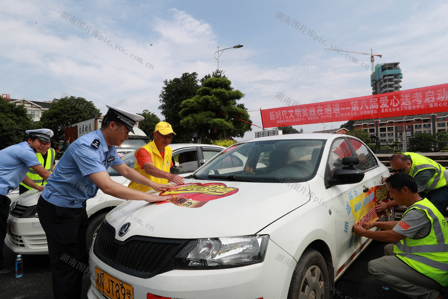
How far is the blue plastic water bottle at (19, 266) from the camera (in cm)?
313.7
